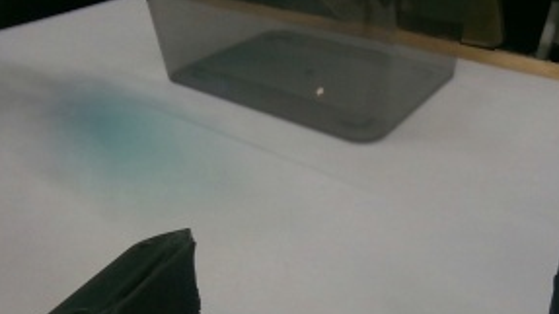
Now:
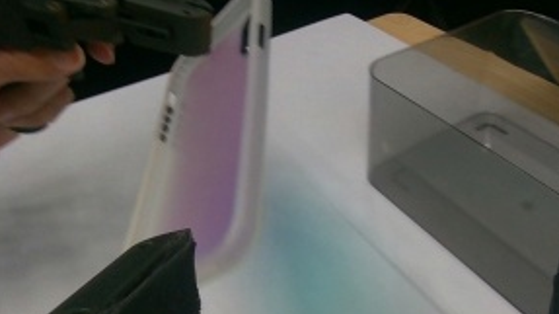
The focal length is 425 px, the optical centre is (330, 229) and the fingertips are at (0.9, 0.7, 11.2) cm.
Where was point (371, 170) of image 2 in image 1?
[171, 74]
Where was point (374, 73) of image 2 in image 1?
out of view
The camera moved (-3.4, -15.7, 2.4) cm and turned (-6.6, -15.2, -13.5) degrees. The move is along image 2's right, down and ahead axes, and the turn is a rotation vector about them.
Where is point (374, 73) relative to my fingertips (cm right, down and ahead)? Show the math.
In image 1: out of view, so can't triangulate
Estimated depth ≈ 30.2 cm
Right of the camera = (x − centre x) × depth ÷ focal length = (374 − 330) × 30.2 ÷ 425 = 3.1 cm
Down from the camera = (y − centre y) × depth ÷ focal length = (73 − 229) × 30.2 ÷ 425 = -11.1 cm
Offset = (right, down, depth) − fingertips = (3.1, -11.1, 30.2) − (0.9, 0.7, 11.2) = (2.2, -11.8, 19.0) cm
Between the fingers? no
